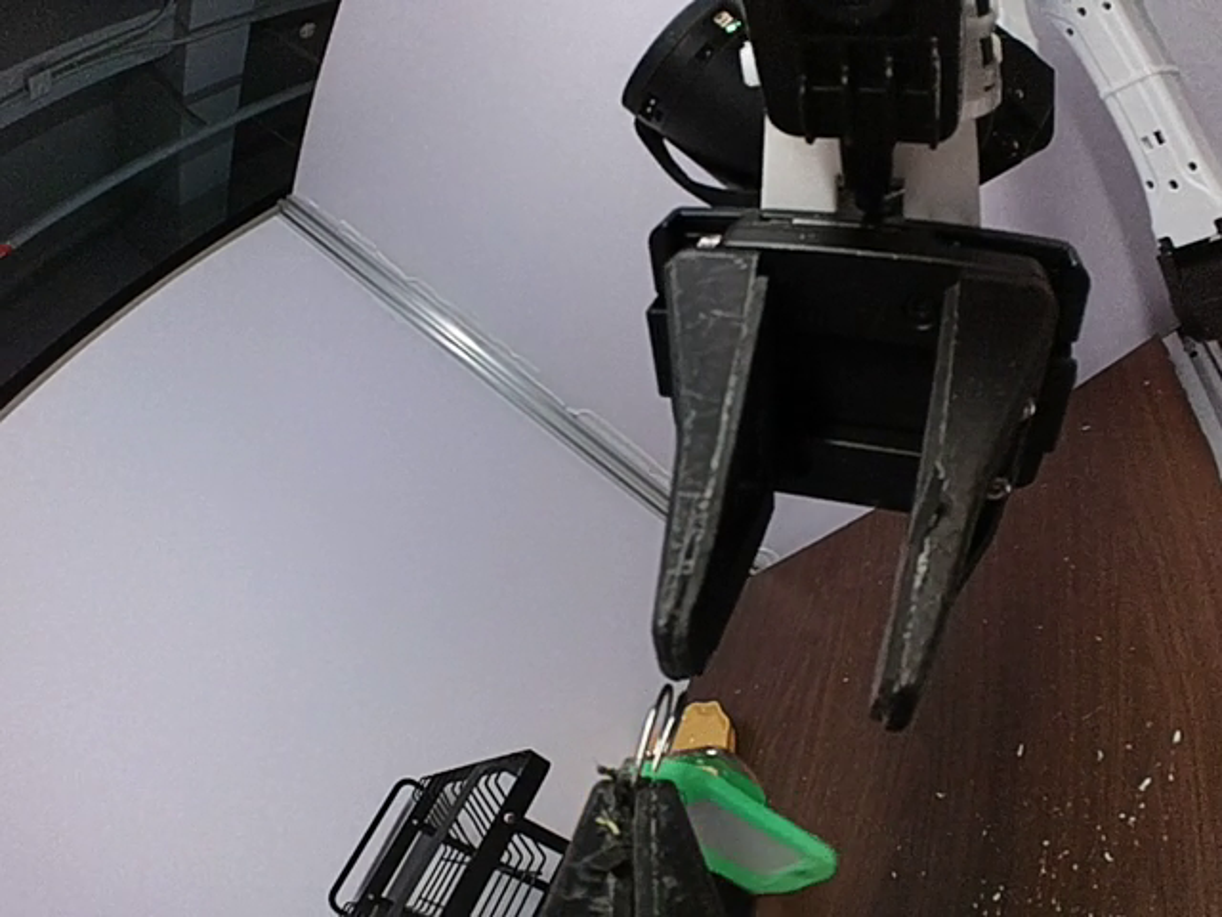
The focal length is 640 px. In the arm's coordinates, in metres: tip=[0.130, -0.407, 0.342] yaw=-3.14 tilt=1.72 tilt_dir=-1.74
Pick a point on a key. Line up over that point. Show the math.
Key: at (755, 847)
Going straight down, the gripper lands at: (752, 873)
Gap right in the image ≈ 0.002 m
Gap up in the image ≈ 0.004 m
Image right, in the arm's axes = (cos(yaw), sin(yaw)) = (cos(-3.14), sin(-3.14)) = (-1.000, -0.002)
Image up, in the arm's axes = (-sin(yaw), cos(yaw)) = (0.002, -1.000)
Move = gap right × image right + gap up × image up = 0.002 × (-1.000, -0.002) + 0.004 × (0.002, -1.000) = (-0.002, -0.004) m
New position = tip + move = (0.130, -0.407) + (-0.002, -0.004) = (0.128, -0.411) m
Distance to move = √((-0.002)² + (-0.004)²) = 0.004 m
Lined up before moving (within 0.02 m)? 0.004 < 0.02, so yes
